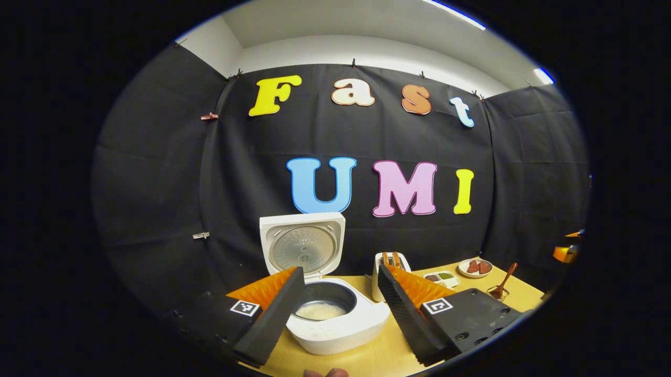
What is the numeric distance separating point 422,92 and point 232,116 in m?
1.117

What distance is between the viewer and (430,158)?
73.3 centimetres

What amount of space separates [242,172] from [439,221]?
3.460 ft

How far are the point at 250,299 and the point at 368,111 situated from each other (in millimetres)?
917

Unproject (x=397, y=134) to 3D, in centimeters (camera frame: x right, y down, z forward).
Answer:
(29.8, -32.2, 75.0)

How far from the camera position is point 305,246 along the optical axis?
0.453 metres

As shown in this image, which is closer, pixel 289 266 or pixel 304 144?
pixel 289 266

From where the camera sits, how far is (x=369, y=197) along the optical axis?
79.0 cm

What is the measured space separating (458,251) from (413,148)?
692 mm

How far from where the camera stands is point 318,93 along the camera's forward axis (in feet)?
2.522

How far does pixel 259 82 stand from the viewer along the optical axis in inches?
29.18

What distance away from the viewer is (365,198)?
2.593 feet

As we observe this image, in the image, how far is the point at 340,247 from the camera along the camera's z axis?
50.6cm

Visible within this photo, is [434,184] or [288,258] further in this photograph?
[434,184]

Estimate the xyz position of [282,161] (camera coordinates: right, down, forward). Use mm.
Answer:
(-267, -171, 775)

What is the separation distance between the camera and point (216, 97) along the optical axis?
2.291 ft
